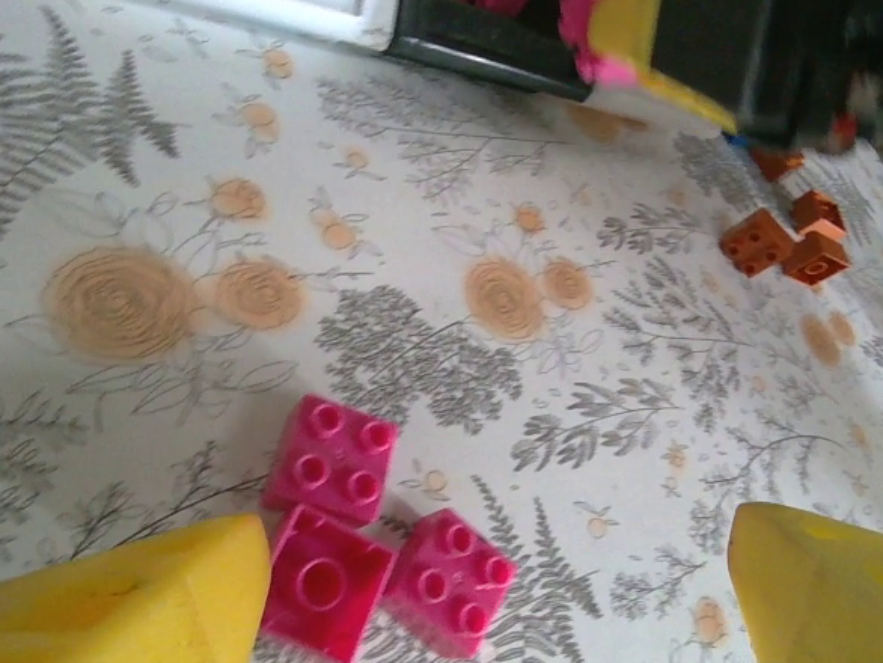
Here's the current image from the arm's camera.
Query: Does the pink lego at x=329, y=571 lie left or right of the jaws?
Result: left
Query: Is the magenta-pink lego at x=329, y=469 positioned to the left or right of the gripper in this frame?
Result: left
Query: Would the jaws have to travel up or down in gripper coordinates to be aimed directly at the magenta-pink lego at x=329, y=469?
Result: down
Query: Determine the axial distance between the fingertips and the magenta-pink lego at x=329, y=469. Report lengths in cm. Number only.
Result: 6.2
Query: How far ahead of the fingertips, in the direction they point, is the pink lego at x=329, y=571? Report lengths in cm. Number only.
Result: 4.4
